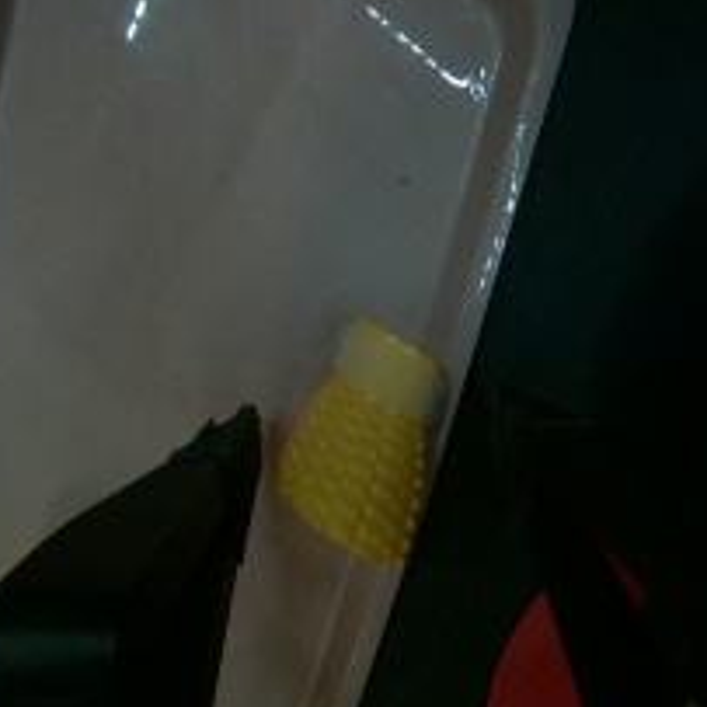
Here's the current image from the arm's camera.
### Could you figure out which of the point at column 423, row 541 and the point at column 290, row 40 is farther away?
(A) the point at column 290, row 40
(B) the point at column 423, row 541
B

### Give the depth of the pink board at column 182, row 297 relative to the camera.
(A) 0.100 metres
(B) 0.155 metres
B

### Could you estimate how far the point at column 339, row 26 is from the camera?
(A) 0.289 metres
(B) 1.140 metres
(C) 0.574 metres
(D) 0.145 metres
D

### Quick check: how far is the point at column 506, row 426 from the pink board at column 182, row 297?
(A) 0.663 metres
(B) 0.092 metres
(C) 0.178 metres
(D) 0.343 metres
B

